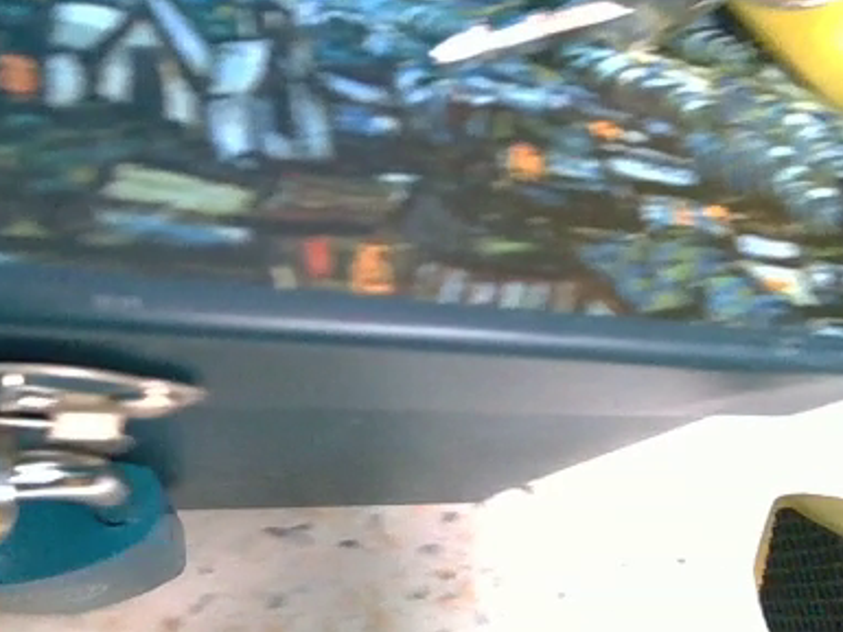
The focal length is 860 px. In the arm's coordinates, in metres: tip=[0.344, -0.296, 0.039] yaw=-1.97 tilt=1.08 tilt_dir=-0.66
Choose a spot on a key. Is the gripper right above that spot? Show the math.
Key: pixel (568, 31)
Where the gripper would land: (255, 574)
Gap right in the image ~ -0.002 m
Gap up in the image ~ 0.033 m
Image right, in the arm's axes = (cos(yaw), sin(yaw)) = (cos(-1.97), sin(-1.97)) = (-0.389, -0.921)
Image up, in the arm's axes = (-sin(yaw), cos(yaw)) = (0.921, -0.389)
Move = gap right * image right + gap up * image up = -0.002 * (-0.389, -0.921) + 0.033 * (0.921, -0.389) = (0.031, -0.011) m
Target = tip + move = (0.344, -0.296) + (0.031, -0.011) = (0.375, -0.307) m
Distance to move = sqrt(0.031**2 + (-0.011)**2) = 0.033 m
Lined up (within 0.02 m)? 0.033 >= 0.02, so no
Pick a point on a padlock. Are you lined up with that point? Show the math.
Padlock: pixel (62, 536)
Where the gripper would land: (255, 574)
Gap right in the image ~ -0.030 m
Gap up in the image ~ -0.003 m
Image right, in the arm's axes = (cos(yaw), sin(yaw)) = (cos(-1.97), sin(-1.97)) = (-0.389, -0.921)
Image up, in the arm's axes = (-sin(yaw), cos(yaw)) = (0.921, -0.389)
Move = gap right * image right + gap up * image up = -0.030 * (-0.389, -0.921) + (-0.003) * (0.921, -0.389) = (0.009, 0.029) m
Target = tip + move = (0.344, -0.296) + (0.009, 0.029) = (0.353, -0.267) m
Distance to move = sqrt(0.009**2 + 0.029**2) = 0.030 m
Lined up (within 0.02 m)? 0.030 >= 0.02, so no
